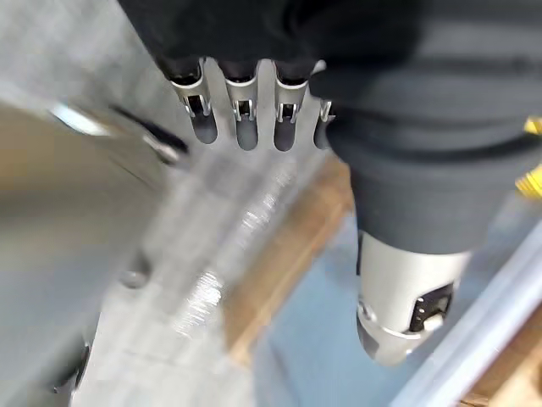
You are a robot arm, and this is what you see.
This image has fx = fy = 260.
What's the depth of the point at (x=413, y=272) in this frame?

approximately 9.8 cm

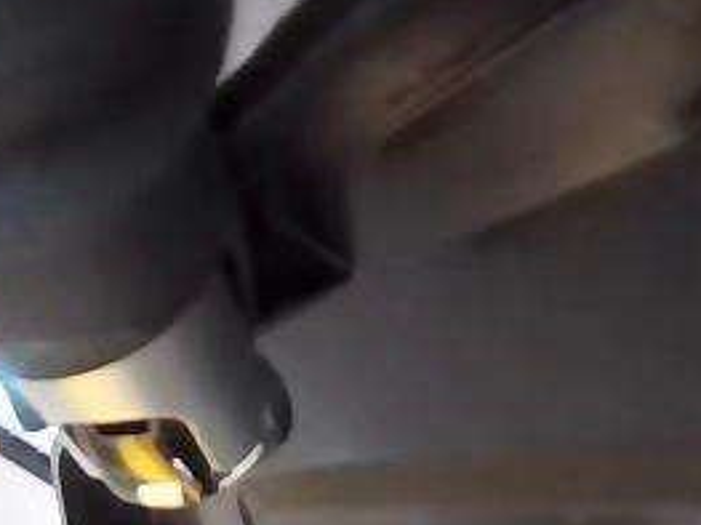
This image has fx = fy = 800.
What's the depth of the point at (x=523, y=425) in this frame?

approximately 11.8 cm

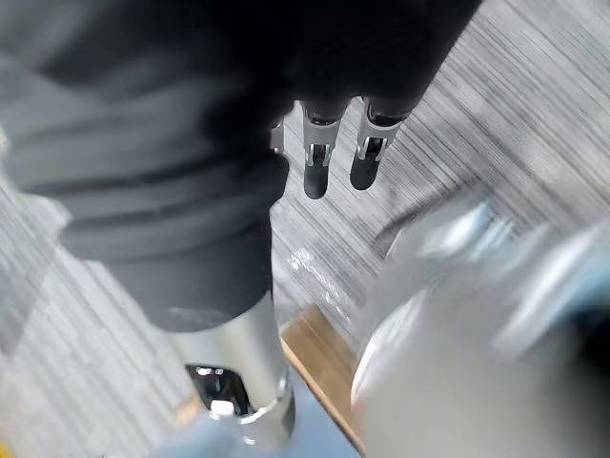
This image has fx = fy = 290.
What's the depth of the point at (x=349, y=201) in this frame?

approximately 53.5 cm

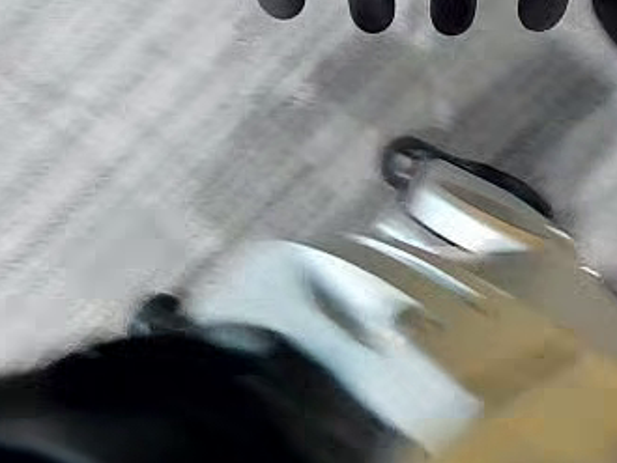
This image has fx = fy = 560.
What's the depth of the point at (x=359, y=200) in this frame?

approximately 54.2 cm

